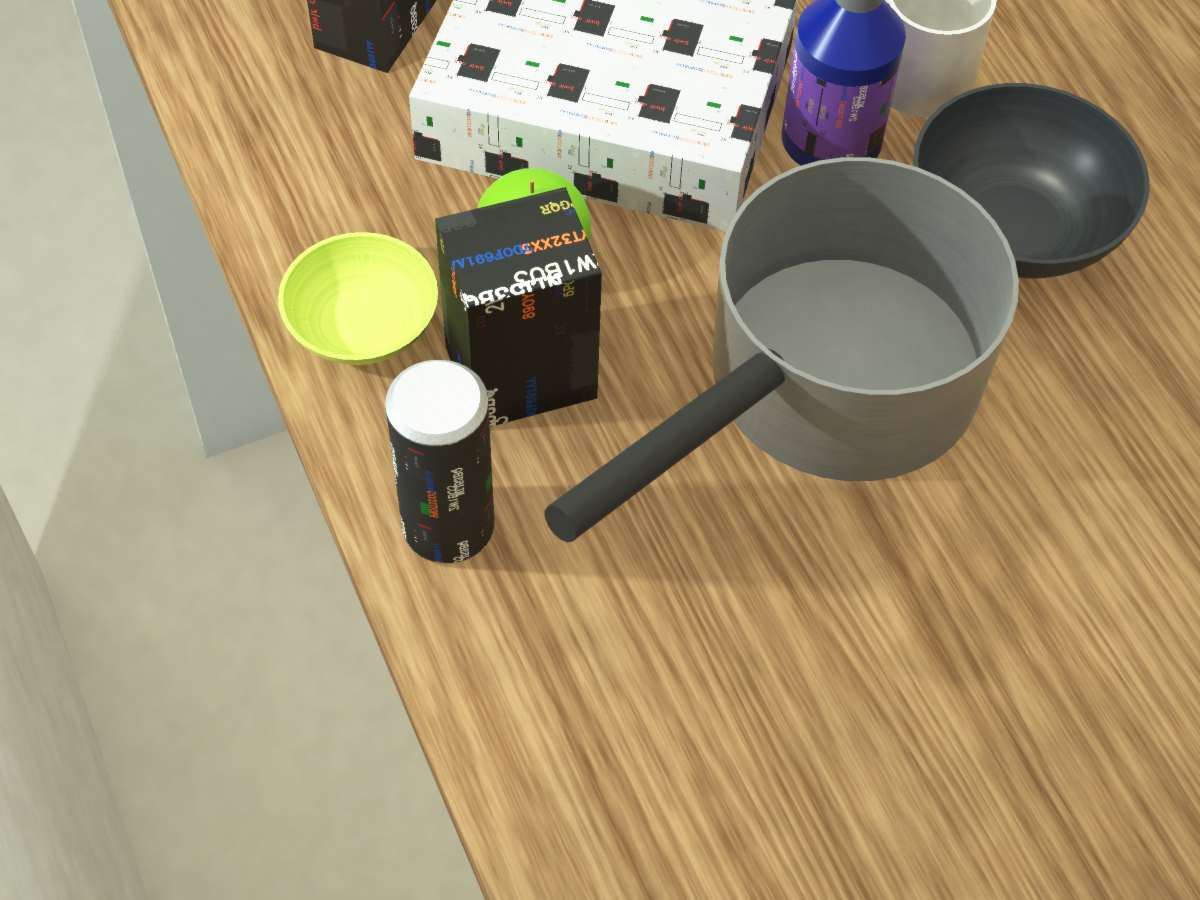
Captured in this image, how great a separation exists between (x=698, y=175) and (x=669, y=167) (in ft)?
0.061

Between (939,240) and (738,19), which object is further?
(738,19)

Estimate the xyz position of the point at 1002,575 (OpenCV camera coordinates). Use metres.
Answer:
(0.230, 0.072, 1.074)

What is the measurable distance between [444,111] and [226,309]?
2.746 ft

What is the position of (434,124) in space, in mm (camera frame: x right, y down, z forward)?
(-105, -207, 1195)

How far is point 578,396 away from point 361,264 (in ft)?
0.542

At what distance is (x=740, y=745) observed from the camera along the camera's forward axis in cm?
101.5

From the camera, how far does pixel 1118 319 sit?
46.18 inches

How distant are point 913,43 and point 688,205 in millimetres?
181

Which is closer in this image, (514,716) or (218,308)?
(514,716)

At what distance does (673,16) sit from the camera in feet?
4.003

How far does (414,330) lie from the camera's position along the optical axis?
1142 mm

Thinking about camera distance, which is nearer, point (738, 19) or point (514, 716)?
point (514, 716)

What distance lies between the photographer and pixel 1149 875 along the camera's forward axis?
98.1 centimetres

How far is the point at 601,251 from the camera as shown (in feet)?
3.914

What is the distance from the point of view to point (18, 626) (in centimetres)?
153.5

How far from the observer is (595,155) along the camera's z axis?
3.860 ft
